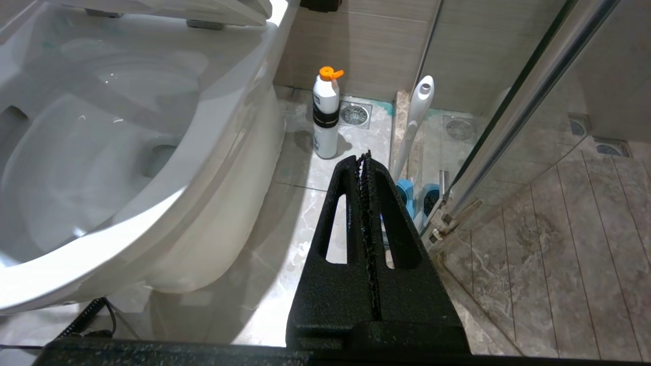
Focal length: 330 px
Edge to edge, how wide is the white bottle at (326, 87), in cm? Roughly 6.0 cm.
